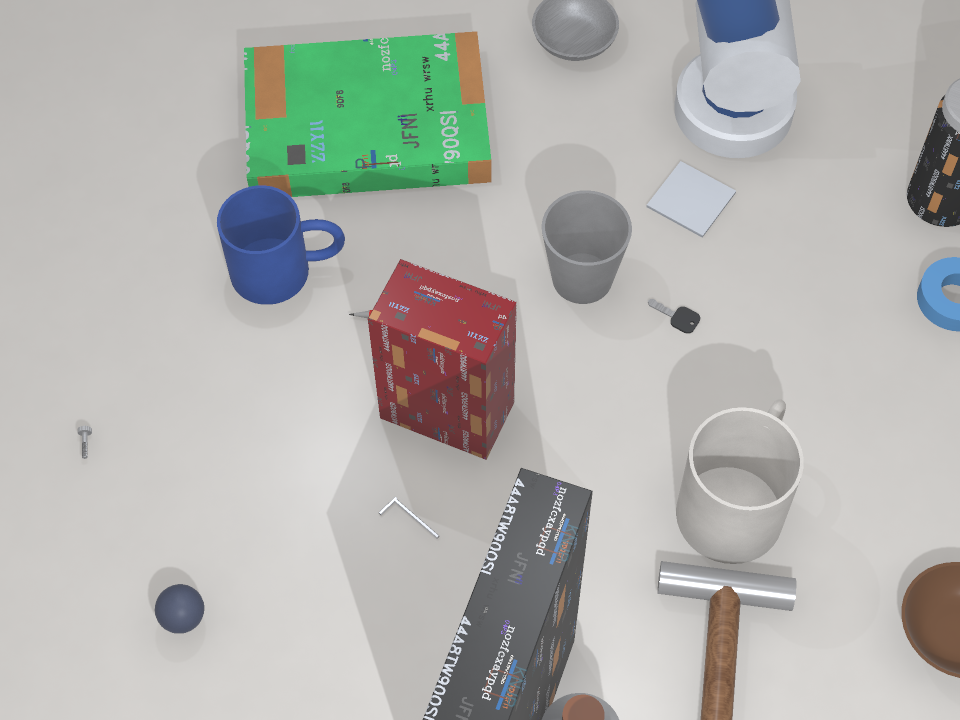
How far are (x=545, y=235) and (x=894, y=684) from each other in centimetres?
47.5

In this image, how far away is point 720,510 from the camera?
52.17 inches

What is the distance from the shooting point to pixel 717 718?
131.5 centimetres

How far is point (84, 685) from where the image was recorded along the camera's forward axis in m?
1.357

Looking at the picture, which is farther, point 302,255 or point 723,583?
point 302,255

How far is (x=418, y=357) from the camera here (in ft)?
4.412

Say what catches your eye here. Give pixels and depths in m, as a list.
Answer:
- hex key (410, 514): 1.426 m
- ball (179, 608): 1.348 m

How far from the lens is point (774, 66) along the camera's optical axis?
4.930 ft

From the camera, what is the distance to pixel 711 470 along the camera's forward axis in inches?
56.83

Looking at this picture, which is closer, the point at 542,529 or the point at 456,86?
the point at 542,529

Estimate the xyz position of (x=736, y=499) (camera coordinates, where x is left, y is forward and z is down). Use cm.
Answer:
(-21.8, 143.0, 11.8)

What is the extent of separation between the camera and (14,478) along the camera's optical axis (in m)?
1.448

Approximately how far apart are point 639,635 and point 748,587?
9.7cm

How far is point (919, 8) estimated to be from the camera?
5.577 ft

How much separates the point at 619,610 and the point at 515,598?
0.321m

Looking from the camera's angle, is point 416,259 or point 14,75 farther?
point 14,75

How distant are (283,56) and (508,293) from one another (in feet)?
1.085

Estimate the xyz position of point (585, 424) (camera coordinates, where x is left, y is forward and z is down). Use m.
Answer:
(-0.092, 1.471, 0.056)
